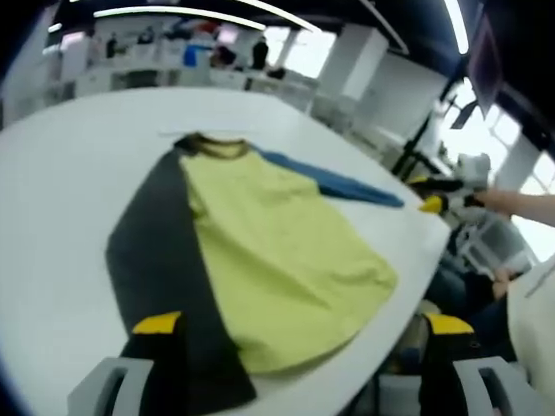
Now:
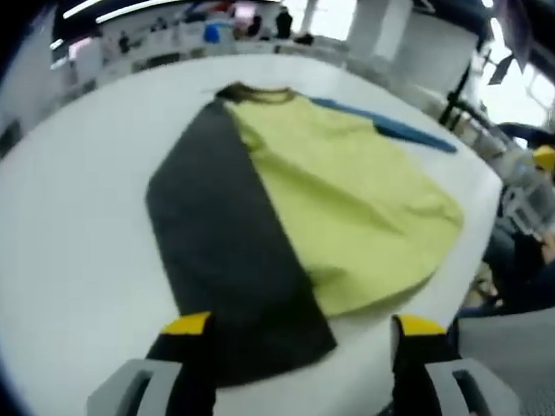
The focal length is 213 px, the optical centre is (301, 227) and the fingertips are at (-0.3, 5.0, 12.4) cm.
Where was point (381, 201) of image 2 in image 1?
[308, 271]
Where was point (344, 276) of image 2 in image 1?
[263, 345]
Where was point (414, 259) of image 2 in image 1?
[333, 326]
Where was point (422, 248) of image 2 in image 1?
[344, 315]
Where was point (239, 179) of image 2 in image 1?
[182, 247]
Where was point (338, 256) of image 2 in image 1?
[260, 328]
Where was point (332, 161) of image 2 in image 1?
[269, 229]
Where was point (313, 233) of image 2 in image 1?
[241, 307]
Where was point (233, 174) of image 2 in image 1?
[178, 241]
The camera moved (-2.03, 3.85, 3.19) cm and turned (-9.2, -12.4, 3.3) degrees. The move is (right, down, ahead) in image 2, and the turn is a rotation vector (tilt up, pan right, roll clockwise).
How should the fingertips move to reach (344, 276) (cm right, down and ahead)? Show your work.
Match in image 1: (263, 345)
Lens distortion: too large to triangulate
Depth ≈ 13.9 cm
Right of the camera = (x − centre x) × depth / focal length = (344 − 301) × 13.9 / 213 = 2.8 cm
Down from the camera = (y − centre y) × depth / focal length = (276 − 227) × 13.9 / 213 = 3.2 cm
Offset = (right, down, depth) − fingertips = (2.8, 3.2, 13.9) − (-0.3, 5.0, 12.4) = (3.1, -1.8, 1.5) cm
Would the fingertips close on that exact spot? maybe
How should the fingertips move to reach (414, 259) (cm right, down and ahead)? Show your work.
Match in image 1: (333, 326)
Lens distortion: too large to triangulate
Depth ≈ 17.2 cm
Right of the camera ≈ 10.2 cm
Down from the camera ≈ 2.9 cm
Offset = (right, down, depth) − fingertips = (10.2, 2.9, 17.2) − (-0.3, 5.0, 12.4) = (10.5, -2.1, 4.8) cm
Would the fingertips close on that exact spot? no
